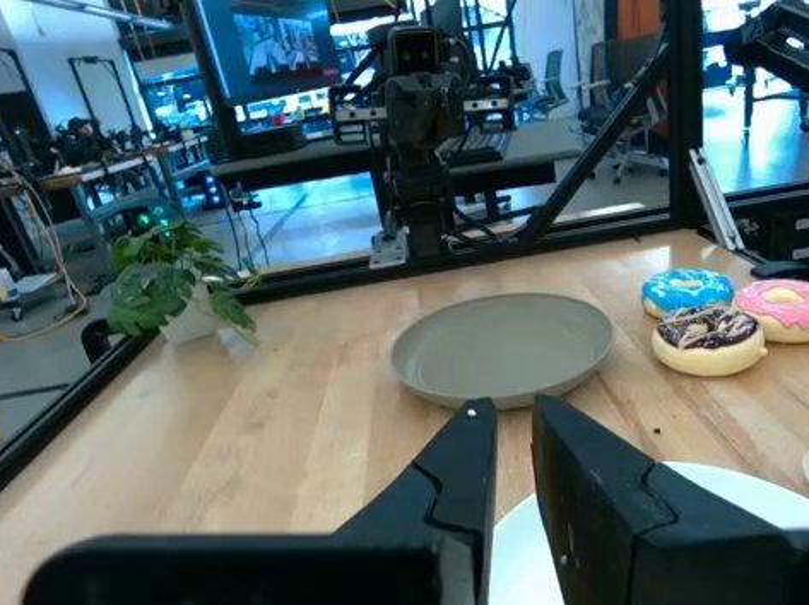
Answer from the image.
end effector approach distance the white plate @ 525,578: 4.5 in.
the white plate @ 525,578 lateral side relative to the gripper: Right.
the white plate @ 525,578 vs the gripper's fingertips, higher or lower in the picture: Lower.
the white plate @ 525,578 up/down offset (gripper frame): Down by 6.3 in.
